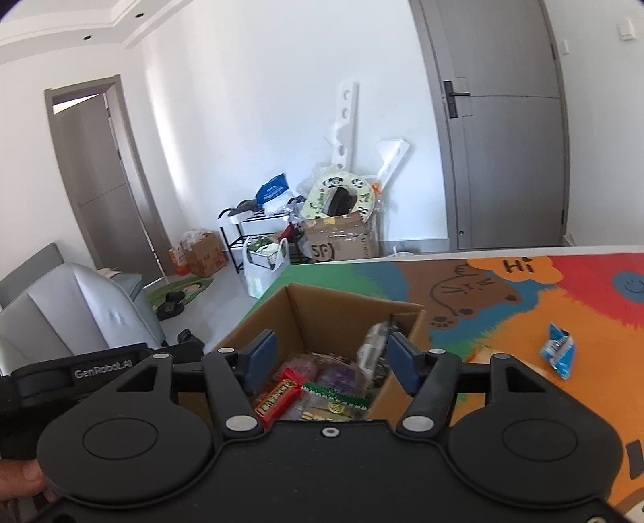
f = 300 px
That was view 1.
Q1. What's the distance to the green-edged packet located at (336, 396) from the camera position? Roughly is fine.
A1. 0.23 m

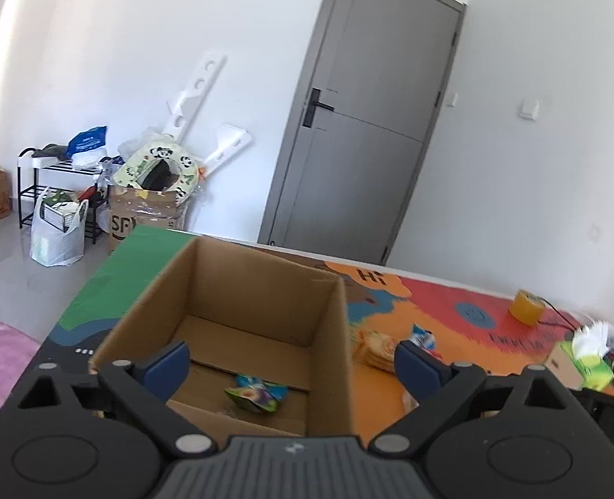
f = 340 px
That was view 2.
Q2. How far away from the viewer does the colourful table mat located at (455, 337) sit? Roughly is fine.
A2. 0.50 m

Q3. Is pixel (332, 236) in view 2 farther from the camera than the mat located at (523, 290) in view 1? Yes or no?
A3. Yes

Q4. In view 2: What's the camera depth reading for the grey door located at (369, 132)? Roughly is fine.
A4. 1.91 m

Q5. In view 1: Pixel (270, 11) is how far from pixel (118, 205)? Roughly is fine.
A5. 2.01 m

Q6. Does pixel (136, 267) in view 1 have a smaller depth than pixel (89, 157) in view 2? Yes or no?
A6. No

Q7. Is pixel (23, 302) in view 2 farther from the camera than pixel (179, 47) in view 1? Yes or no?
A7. No

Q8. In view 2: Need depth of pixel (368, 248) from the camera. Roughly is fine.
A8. 2.22 m

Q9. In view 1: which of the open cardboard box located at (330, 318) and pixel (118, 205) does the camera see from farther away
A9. Pixel (118, 205)

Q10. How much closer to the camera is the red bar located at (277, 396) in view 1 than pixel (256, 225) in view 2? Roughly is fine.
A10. 1.80 m

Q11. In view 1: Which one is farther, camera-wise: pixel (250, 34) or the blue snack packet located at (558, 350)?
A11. Pixel (250, 34)

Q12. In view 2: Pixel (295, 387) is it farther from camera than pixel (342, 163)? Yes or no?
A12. No

